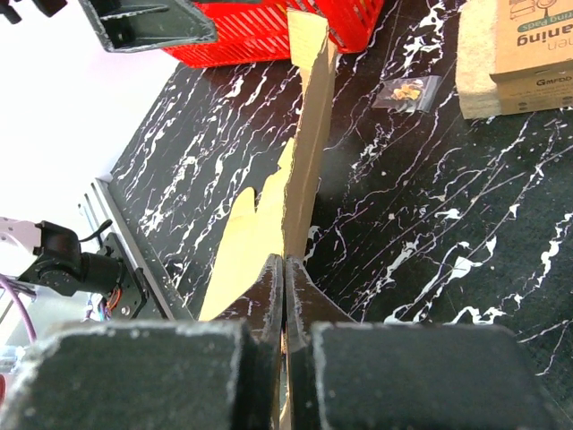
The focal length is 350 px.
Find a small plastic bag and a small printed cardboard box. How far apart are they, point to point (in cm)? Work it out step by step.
Small plastic bag: at (408, 94), depth ≈ 36.6 cm
Small printed cardboard box: at (532, 76), depth ≈ 25.3 cm
Offset in the image plane ≈ 5.8 cm
Depth offset = 36.6 - 25.3 = 11.3 cm
Distance = √(offset in the image plane² + depth offset²) = √(5.8² + 11.3²) = 12.7 cm
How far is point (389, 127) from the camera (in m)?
0.376
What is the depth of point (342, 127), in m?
0.414
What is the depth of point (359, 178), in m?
0.379
